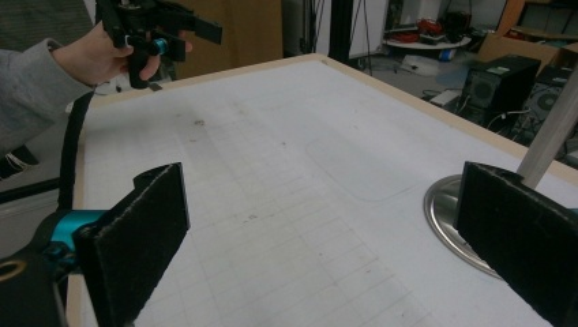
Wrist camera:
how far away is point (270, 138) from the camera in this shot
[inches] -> The camera is 17.4 inches from point (270, 138).
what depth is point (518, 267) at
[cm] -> Approximately 7.0 centimeters.
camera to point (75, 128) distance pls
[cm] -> Depth: 40.6 centimeters.
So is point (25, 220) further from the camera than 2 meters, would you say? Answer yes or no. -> no
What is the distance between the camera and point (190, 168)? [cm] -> It's about 39.1 centimeters away.
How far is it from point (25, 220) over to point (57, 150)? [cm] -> Looks like 61.5 centimeters.
